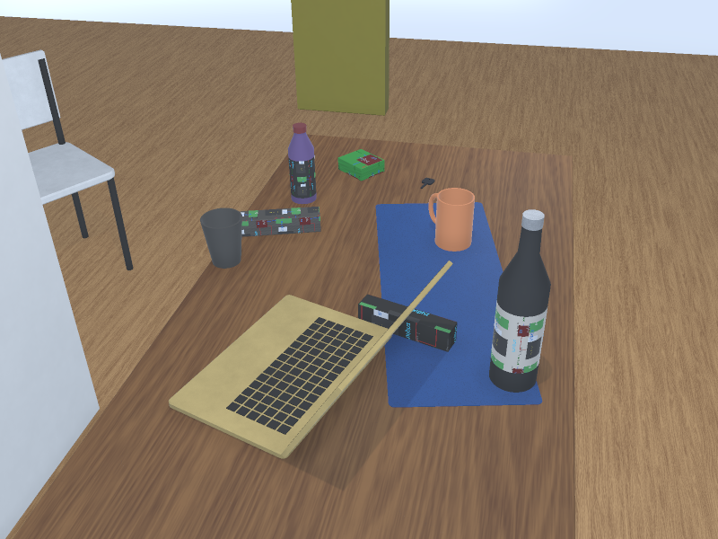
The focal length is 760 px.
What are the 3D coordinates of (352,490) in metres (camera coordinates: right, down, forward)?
(-0.009, 0.305, 1.044)

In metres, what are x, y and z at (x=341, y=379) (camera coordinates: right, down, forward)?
(-0.028, 0.176, 1.214)

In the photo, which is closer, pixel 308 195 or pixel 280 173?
pixel 308 195

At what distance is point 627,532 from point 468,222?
112.5 cm

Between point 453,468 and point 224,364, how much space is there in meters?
0.415

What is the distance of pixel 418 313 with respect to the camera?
130.7 centimetres

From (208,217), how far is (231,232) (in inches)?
2.93

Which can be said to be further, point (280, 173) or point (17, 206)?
point (17, 206)

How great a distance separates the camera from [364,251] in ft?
5.104

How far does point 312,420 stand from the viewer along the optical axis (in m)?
1.006

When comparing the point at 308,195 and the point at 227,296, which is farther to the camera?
the point at 308,195

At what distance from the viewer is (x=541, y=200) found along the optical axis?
5.650ft

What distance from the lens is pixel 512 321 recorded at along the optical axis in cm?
112.8

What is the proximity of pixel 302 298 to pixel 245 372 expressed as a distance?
0.233 metres

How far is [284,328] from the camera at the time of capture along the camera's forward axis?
1.326 meters

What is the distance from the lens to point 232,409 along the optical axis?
1160mm

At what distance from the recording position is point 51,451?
7.453 feet
